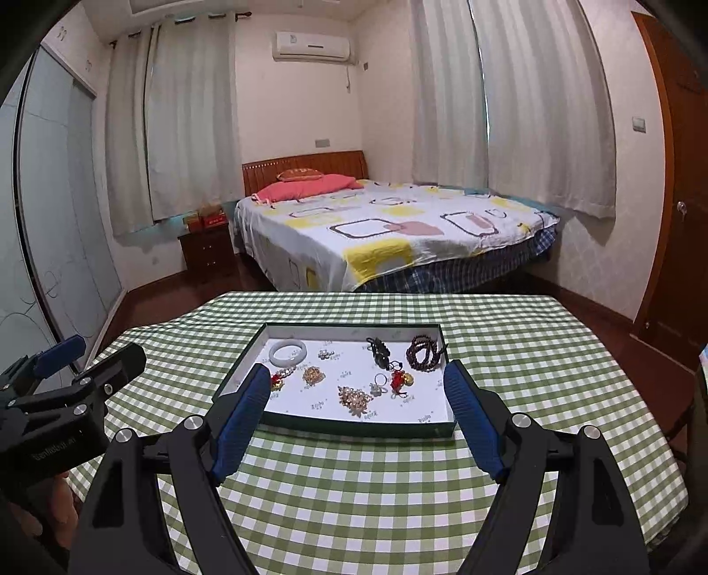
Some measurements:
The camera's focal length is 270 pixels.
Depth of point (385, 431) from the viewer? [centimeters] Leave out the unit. 30.1
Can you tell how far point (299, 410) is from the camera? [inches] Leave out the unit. 14.2
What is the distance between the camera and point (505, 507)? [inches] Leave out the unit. 1.8
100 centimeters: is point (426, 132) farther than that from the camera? Yes
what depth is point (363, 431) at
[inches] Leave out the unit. 12.0
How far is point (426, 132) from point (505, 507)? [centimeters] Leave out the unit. 243.2
